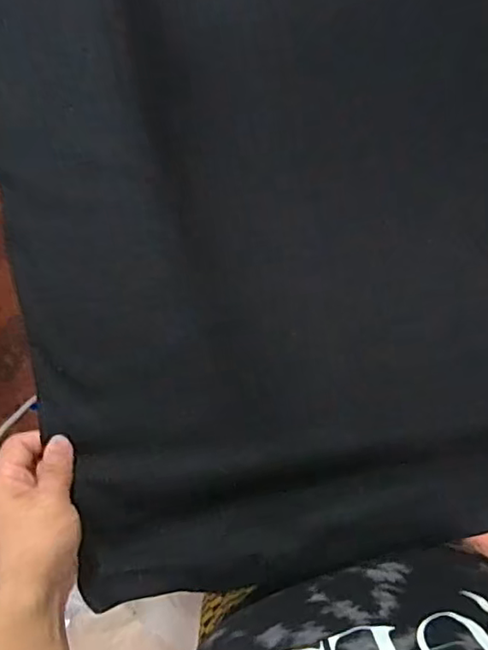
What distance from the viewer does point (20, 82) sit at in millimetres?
502

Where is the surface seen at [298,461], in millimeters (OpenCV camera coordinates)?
(47, 118, 485)

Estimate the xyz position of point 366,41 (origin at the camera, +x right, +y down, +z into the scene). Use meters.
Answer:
(0.103, -0.214, 0.529)

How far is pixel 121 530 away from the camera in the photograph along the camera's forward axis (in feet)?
1.537

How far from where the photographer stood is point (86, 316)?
0.491 m

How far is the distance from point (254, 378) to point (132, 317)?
107 millimetres

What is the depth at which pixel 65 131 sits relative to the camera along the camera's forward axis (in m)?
0.503

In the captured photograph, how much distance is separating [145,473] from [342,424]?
16.6 centimetres

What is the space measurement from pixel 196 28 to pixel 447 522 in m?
0.434

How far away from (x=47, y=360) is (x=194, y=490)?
151 mm

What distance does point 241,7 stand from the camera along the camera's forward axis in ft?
1.746

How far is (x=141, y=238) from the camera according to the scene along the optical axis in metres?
0.502

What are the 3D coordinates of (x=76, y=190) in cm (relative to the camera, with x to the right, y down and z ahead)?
(-11.9, -9.0, 49.7)

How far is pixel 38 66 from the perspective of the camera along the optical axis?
1.660 ft

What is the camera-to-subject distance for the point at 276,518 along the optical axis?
47.7 cm

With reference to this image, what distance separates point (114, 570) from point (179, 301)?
22.1 cm

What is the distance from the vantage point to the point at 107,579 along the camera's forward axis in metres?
0.454
